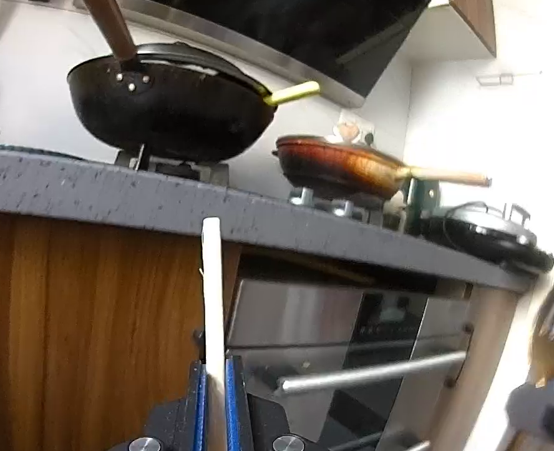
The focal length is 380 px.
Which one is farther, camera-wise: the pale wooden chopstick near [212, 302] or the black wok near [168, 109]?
black wok
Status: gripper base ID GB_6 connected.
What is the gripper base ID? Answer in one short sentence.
The gripper base ID is GB_6.
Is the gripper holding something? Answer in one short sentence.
Yes, the gripper is holding a pale stick.
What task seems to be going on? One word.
Cooking
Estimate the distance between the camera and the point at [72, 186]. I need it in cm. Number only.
25.2
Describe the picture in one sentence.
A gripper holds a pale stick upright in a kitchen, in front of a dark countertop with pans on it and wooden cabinets below.
